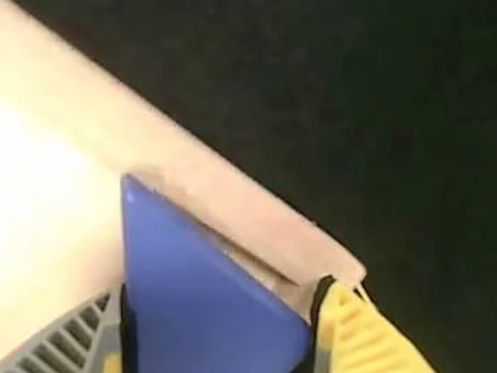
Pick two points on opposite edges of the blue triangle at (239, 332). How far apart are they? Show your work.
Actual size ≈ 3.1 cm
Opposite edges: (137, 339), (309, 328)
Apparent size = √((309 - 137)² + (339 - 328)²) = 172 px
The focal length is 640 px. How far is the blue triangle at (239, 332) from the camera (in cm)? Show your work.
Distance from the camera = focal length · actual size / apparent size = 640 · 3.1 / 172 = 11.5 cm
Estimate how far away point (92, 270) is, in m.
0.12
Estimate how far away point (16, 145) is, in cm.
11.1
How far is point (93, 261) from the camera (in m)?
0.12
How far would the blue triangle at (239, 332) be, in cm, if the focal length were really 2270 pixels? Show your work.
Distance from the camera = focal length · actual size / apparent size = 2270 · 3.1 / 172 = 40.9 cm
